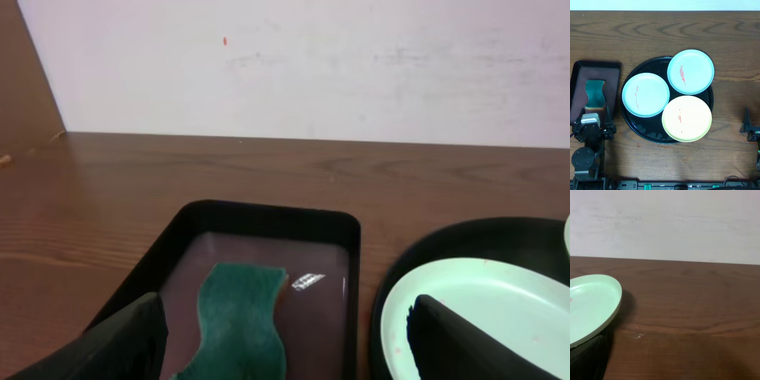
Input: sideways offset the back mint plate at pixel column 570, row 312 vs gripper
Use meters. Answer in a sentence.
Output: The arm's lateral step to align the jaws with the back mint plate at pixel column 570, row 312 is 0.230 metres left.
Input: Tell me whether the jaws would still fall short of the back mint plate at pixel column 570, row 312 once pushed 0.15 metres along their axis. (yes/no)
Output: Yes
